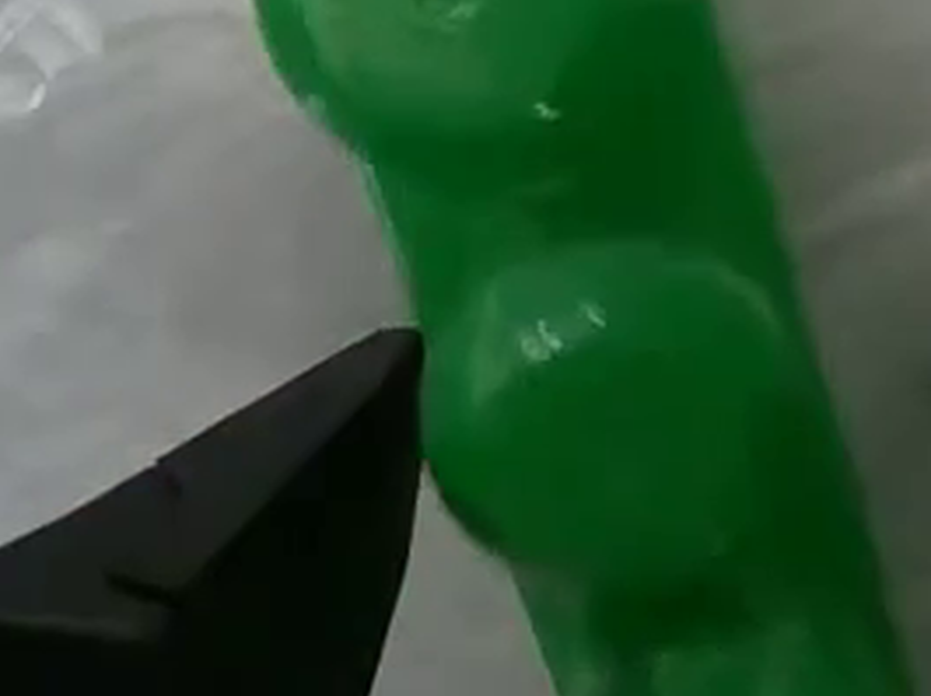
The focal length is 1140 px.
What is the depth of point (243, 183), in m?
0.11
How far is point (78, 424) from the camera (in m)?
0.12
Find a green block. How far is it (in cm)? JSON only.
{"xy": [551, 215], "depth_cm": 8.9}
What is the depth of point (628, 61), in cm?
8.5
